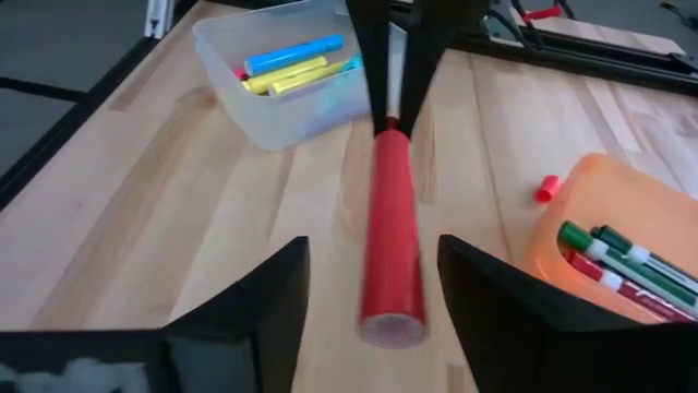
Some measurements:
how much to nudge the hand left or right for the yellow marker at <263, 80>
Give it in cm. Reply in plain English. Answer: Lining my fingers up with the yellow marker at <263, 80> takes a sideways move of 9.4 cm left.
Does the orange bin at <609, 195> lie left or right of the jaws? Reply in plain English. Answer: For alignment with the orange bin, the direction of travel is right.
Estimate how much forward motion is left before the fingertips draw even with the orange bin. Give it in cm. Reply in plain English. Answer: The gripper's remaining advance to be level with the orange bin is 17.1 cm.
I want to point straight at the yellow marker at <263, 80>. In my camera view, up or down? Reply in plain English. Answer: To line up on the yellow marker at <263, 80>, the camera view shows the gripper should go up.
